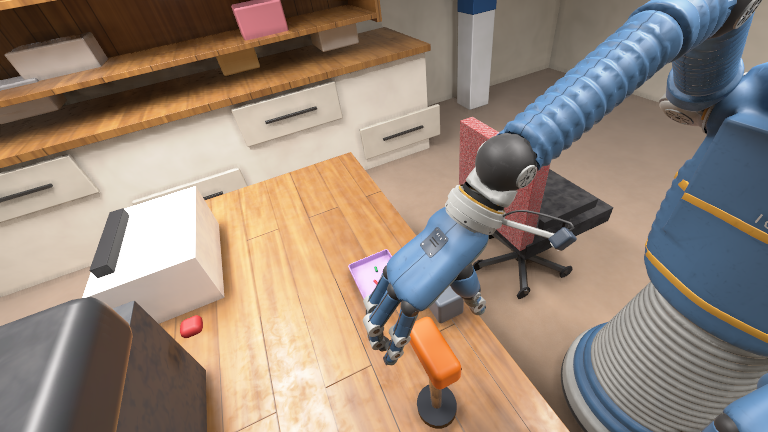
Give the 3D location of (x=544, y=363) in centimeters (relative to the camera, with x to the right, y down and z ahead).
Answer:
(77.9, 71.6, 163.8)

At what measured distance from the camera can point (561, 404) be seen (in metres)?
1.50

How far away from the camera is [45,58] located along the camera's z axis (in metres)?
2.20

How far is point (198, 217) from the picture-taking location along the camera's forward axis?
1.29m

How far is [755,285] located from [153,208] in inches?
73.47

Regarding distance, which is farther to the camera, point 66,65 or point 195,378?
point 66,65

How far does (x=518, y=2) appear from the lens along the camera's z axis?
3783mm

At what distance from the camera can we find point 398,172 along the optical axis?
3.06 metres

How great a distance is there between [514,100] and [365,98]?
79.35 inches

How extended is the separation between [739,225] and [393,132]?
247.5 centimetres

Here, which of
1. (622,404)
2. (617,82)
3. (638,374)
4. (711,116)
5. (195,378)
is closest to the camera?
(617,82)

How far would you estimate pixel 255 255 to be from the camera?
138.2 centimetres

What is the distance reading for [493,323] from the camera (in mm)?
1830

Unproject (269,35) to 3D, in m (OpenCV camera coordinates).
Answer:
(-0.813, -1.281, 2.398)

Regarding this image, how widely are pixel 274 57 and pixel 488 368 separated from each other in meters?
3.00

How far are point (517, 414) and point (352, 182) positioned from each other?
118.6 cm

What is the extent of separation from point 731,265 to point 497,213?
75.4cm

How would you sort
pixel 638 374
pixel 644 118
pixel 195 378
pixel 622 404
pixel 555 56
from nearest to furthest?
pixel 195 378, pixel 638 374, pixel 622 404, pixel 644 118, pixel 555 56

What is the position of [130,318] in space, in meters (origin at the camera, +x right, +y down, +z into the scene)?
(-0.566, 0.229, 0.755)

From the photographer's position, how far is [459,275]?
49.3 centimetres

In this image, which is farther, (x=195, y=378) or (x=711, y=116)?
(x=195, y=378)

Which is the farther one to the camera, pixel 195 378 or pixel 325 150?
pixel 325 150

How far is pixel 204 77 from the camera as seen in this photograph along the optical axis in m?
2.77
